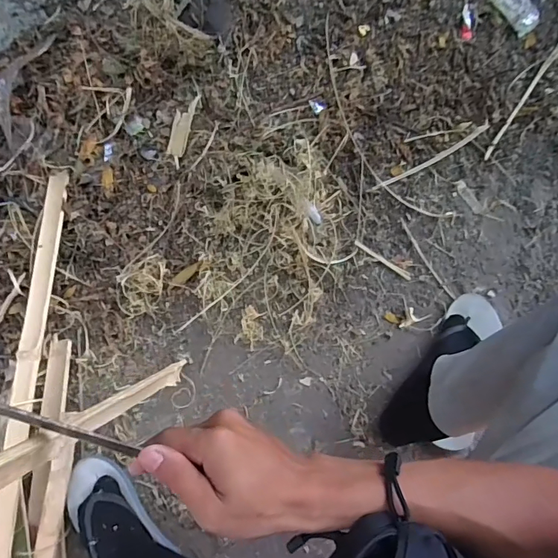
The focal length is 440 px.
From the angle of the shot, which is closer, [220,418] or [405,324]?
[220,418]

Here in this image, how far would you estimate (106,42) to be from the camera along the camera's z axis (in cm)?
75.5

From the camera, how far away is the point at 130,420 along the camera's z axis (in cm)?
73.2

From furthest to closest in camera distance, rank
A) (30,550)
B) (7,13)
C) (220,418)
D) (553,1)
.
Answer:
(553,1), (7,13), (30,550), (220,418)

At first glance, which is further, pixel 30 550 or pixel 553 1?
pixel 553 1

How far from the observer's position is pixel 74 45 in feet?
2.468

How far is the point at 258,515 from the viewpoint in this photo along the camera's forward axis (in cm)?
30.2

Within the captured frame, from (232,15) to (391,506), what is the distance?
0.813 metres

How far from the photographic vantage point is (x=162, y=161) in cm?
76.7

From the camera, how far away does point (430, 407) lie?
0.612 m

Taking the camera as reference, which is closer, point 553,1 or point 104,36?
point 104,36

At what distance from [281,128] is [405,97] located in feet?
0.807

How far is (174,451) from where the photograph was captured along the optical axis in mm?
306

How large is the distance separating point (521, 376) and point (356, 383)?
0.346 meters

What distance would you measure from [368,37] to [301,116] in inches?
7.88

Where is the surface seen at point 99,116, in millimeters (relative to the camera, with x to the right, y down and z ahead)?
(-302, -273, 743)

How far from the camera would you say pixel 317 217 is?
2.597 ft

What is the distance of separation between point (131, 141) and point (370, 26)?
0.493 meters

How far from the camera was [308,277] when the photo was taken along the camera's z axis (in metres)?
0.778

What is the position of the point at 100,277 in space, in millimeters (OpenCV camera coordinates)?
(-312, -3, 771)

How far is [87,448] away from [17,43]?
694 millimetres

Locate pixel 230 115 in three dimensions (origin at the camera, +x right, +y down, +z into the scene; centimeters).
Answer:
(-8.6, -29.0, 78.5)

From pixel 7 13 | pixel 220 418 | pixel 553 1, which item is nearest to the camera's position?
pixel 220 418
